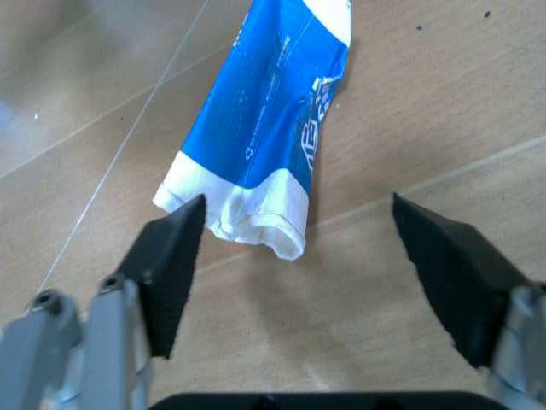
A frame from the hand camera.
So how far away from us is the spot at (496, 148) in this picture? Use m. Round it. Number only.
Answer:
0.14
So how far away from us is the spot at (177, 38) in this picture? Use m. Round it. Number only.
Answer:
0.26
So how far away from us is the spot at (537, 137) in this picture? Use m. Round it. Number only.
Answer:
0.13
